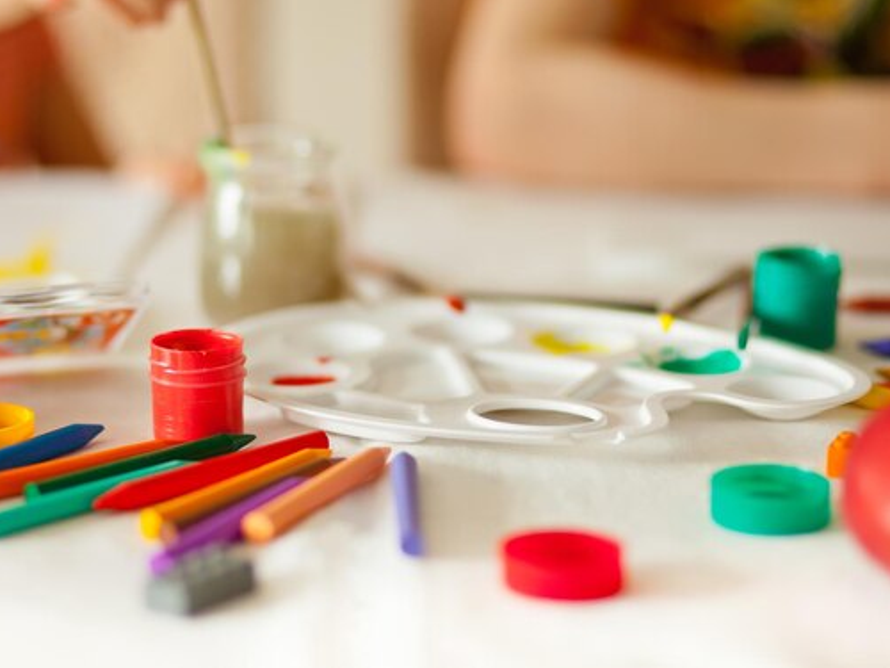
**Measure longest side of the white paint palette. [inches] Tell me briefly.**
It's about 8.5 inches long.

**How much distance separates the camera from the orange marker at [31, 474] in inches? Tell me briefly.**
Roughly 25.3 inches.

